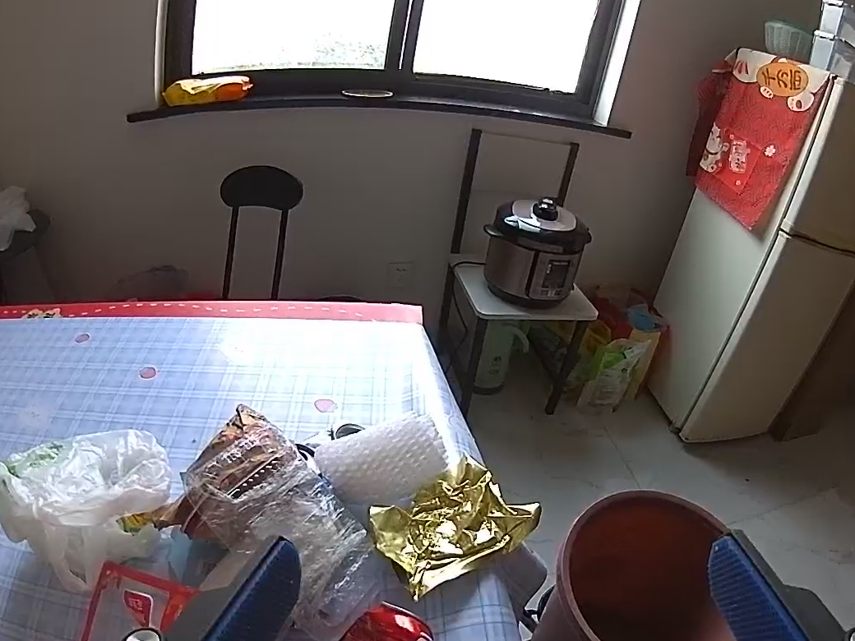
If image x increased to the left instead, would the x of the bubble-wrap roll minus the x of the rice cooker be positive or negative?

Positive.

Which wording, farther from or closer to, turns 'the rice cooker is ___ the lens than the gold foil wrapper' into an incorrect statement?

Closer to.

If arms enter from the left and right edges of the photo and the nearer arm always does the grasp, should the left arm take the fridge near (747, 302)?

No.

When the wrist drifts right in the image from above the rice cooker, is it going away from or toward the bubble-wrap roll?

Away from.

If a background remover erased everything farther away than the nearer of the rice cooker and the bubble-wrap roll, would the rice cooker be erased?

Yes.

